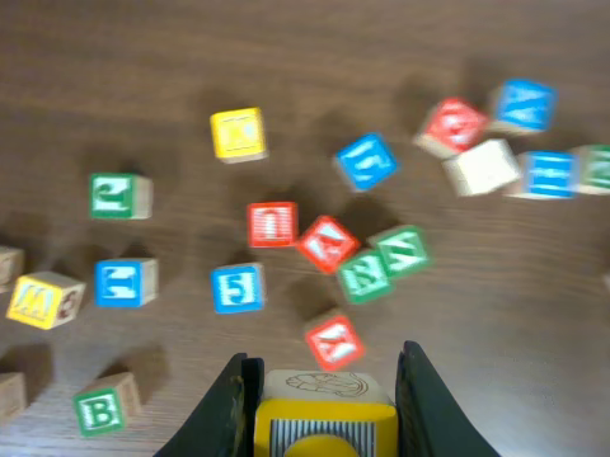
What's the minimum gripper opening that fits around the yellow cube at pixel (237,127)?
3.3 cm.
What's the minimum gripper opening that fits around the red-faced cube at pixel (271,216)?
3.2 cm.
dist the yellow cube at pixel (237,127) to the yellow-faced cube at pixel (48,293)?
16.9 cm.
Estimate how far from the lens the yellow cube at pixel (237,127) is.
27.6 cm.
